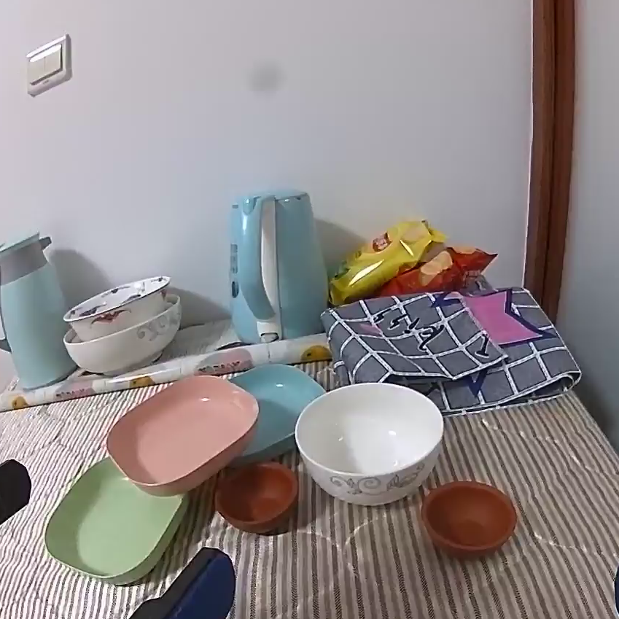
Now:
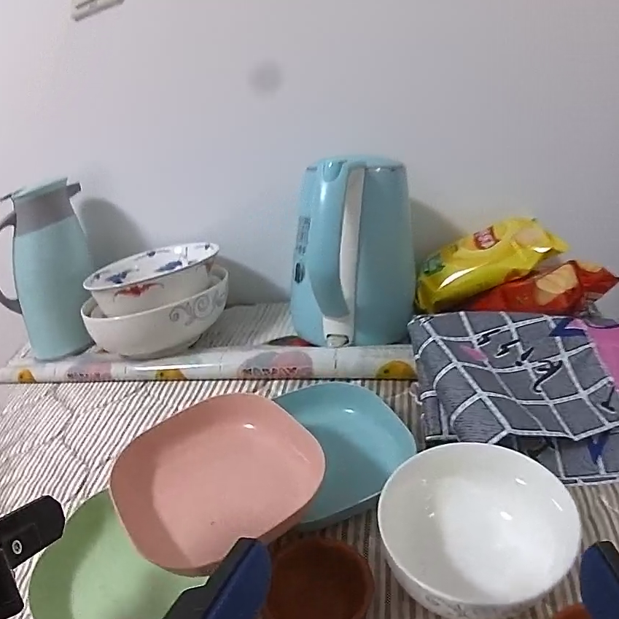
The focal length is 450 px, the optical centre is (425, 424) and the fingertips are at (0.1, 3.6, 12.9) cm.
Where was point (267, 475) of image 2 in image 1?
[218, 426]
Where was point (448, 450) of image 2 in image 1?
[346, 390]
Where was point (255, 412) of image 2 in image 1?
[208, 387]
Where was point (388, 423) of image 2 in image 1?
[311, 389]
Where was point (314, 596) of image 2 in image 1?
[256, 498]
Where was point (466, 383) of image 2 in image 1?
[361, 347]
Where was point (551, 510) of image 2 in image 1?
[424, 420]
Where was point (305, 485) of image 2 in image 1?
[243, 425]
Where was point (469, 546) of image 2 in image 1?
[369, 456]
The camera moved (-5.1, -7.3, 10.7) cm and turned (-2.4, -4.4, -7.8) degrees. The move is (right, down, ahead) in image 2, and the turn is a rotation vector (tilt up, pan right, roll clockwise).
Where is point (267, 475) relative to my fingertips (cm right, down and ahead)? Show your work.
Match in image 1: (218, 426)
Lens distortion: significant, but it mostly cancels in the depth
Without the rotation = (218, 426) rotated by (2.4, 4.4, 7.8) degrees = (261, 382)
Parallax in y = 382 - 475 = -93 px
Pixels from centre = 382 - 424 = -42 px
Depth = (focal length * move down - pixels from centre * move ahead) / parallax = (450 * (-7.3) - (-42) * 10.7) / (-93) = (-3285 - (-449.4)) / (-93) = -2835.6 / (-93) = 30.5 cm
Right of the camera: about -11.2 cm
Down from the camera: about 3.6 cm
Offset = (right, down, depth) - fingertips = (-11.2, 3.6, 30.5) - (0.1, 3.6, 12.9) = (-11.3, 0.0, 17.6) cm
Between the fingers? no
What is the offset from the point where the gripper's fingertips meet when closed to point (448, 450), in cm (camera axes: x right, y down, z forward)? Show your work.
Match in image 1: (346, 390)
Lens distortion: small
Without the rotation = (346, 390) rotated by (2.4, 4.4, 7.8) degrees = (387, 363)
Parallax in y = 363 - 450 = -87 px
Pixels from centre = 363 - 424 = -61 px
Depth = (focal length * move down - pixels from centre * move ahead) / parallax = (450 * (-7.3) - (-61) * 10.7) / (-87) = (-3285 - (-652.7)) / (-87) = -2632.3 / (-87) = 30.3 cm
Right of the camera = (x - centre x) * depth / focal length = (448 - 425) * 30.3 / 450 = 1.5 cm
Down from the camera = (y - centre y) * depth / focal length = (450 - 424) * 30.3 / 450 = 1.8 cm
Offset = (right, down, depth) - fingertips = (1.5, 1.8, 30.3) - (0.1, 3.6, 12.9) = (1.4, -1.8, 17.4) cm
Between the fingers? no
